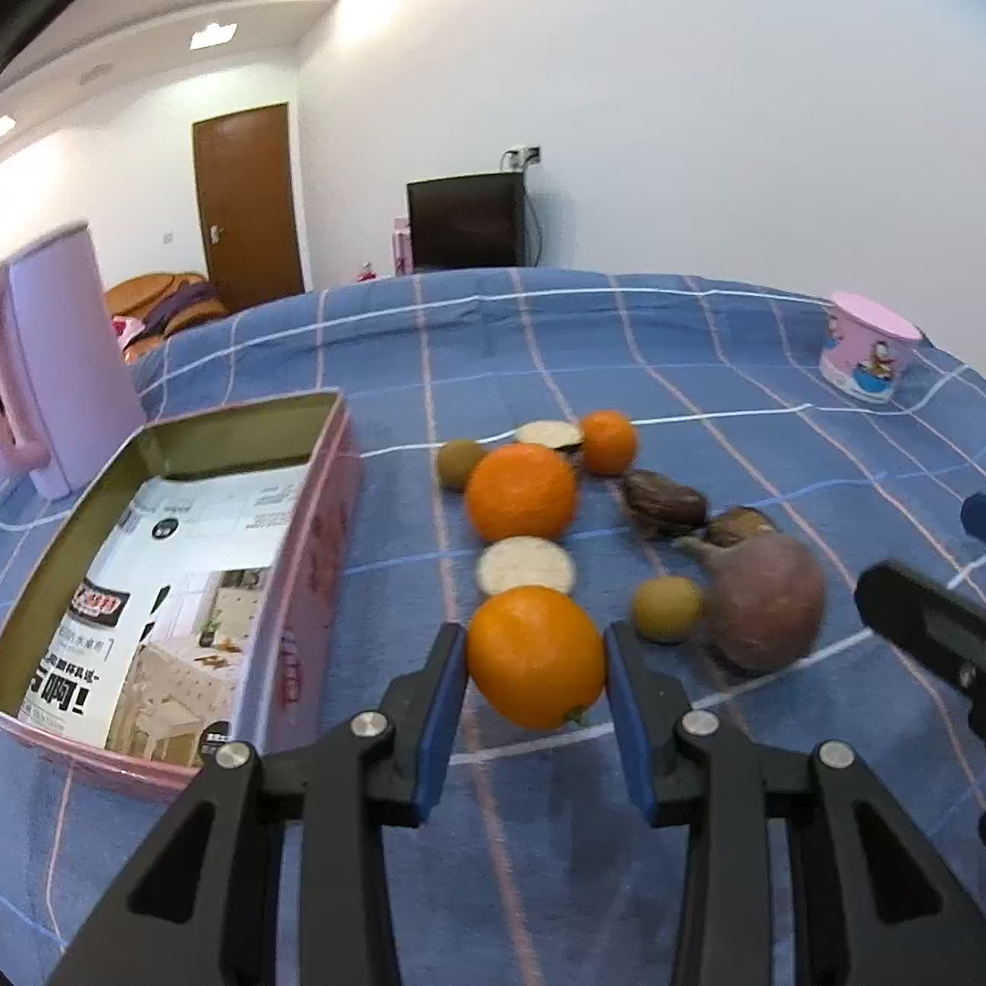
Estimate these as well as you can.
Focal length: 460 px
[request] The larger orange seen at [537, 662] and the small yellow-green fruit seen at [667, 604]: which one is nearer to the camera?
[reply] The larger orange sits closer.
[request] open gripper how much for the larger orange seen at [537, 662]?
[reply] About 33 mm.
[request] Roughly how far is the small yellow-green fruit seen at [667, 604] from the larger orange seen at [537, 662] in the actual scene?
[reply] ~67 mm
